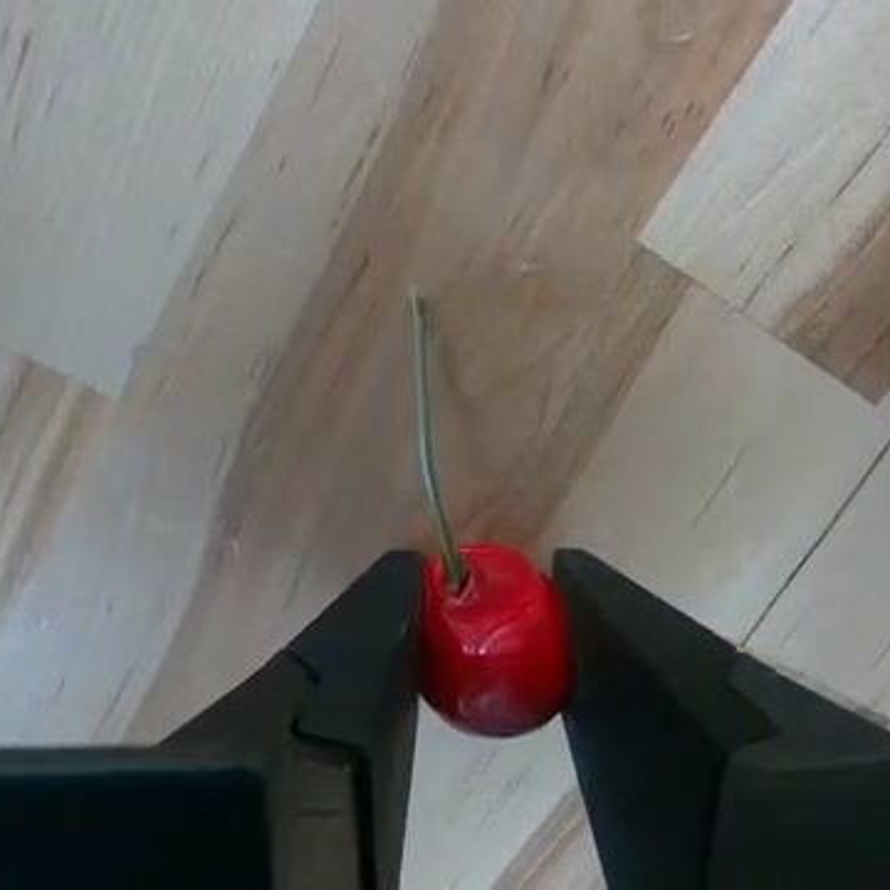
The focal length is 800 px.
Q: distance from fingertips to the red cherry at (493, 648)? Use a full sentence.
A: Right now, the red cherry at (493, 648) is 1.9 centimeters from the gripper tips.
